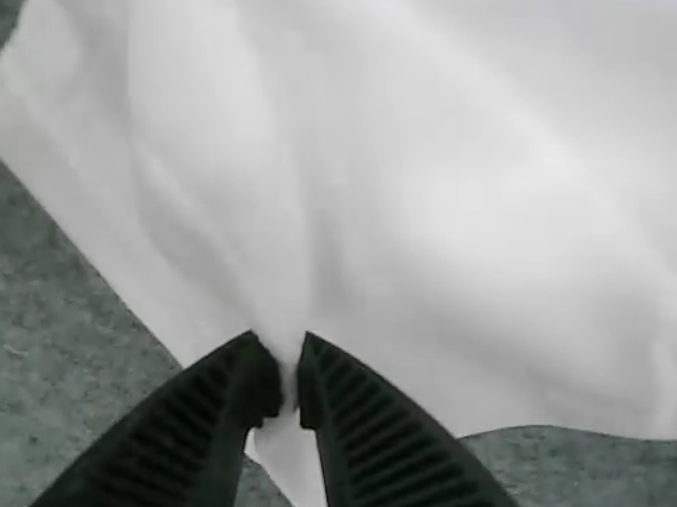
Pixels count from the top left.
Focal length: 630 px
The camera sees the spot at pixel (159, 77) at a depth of 11.2 centimeters.
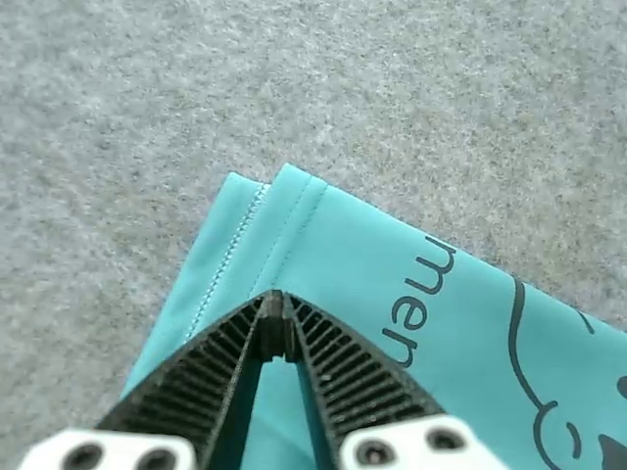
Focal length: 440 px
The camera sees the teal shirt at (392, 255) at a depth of 16.0 centimeters.
